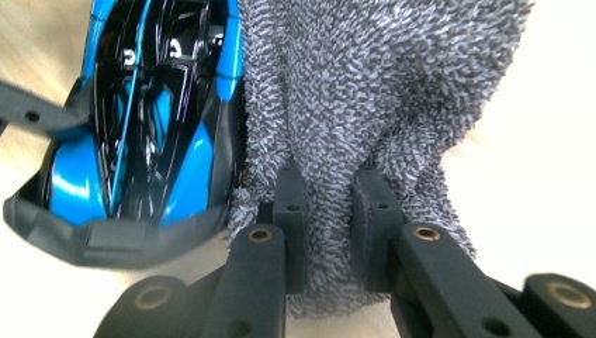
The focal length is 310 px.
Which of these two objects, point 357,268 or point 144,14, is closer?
point 357,268

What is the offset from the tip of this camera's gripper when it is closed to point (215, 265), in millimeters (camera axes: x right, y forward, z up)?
(-40, 4, -30)

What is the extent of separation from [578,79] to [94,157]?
18.6 centimetres

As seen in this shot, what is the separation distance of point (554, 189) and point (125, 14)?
0.169m

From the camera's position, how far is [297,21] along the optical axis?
0.081 meters

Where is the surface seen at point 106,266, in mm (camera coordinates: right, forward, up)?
(-54, 86, -28)

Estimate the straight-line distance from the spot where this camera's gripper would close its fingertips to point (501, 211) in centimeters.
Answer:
6.9

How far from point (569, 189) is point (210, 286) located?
0.133 metres

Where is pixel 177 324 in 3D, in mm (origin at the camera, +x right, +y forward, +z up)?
(-19, 48, -25)

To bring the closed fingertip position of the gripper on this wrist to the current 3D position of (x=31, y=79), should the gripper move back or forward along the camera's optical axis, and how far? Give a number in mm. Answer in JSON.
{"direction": "forward", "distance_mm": 27}

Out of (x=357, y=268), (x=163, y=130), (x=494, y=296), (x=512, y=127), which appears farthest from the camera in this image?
(x=512, y=127)

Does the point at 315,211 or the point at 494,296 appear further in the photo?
the point at 315,211

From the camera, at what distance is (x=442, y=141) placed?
78 mm

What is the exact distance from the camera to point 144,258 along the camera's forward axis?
3.39 inches

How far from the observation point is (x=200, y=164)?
95 millimetres

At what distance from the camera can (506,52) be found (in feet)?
0.220

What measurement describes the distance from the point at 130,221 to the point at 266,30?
0.069 m

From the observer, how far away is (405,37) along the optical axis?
0.069m

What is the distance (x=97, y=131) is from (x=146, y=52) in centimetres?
3.1

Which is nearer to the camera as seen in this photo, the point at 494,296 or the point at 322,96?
the point at 494,296

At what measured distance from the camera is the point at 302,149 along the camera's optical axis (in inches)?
3.16

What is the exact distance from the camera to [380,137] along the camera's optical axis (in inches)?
3.17

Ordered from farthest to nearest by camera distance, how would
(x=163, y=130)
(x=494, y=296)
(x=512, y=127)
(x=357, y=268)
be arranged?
(x=512, y=127)
(x=163, y=130)
(x=357, y=268)
(x=494, y=296)

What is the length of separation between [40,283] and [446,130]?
0.153 meters

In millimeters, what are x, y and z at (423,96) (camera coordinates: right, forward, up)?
(31, 74, 18)

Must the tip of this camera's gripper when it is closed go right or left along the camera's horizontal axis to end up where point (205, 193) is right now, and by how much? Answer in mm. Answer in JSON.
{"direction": "left", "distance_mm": 36}

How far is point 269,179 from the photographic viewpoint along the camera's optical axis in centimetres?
8.7
